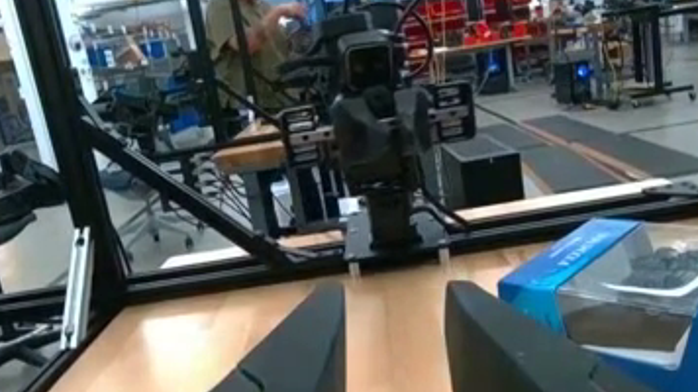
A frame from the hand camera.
How far does the hand need to go straight ahead to be even with the blue controller box at 693,300? I need it in centimeters.
26 cm.

In order to align with the blue controller box at 693,300, should the arm translate left or right?
Right.

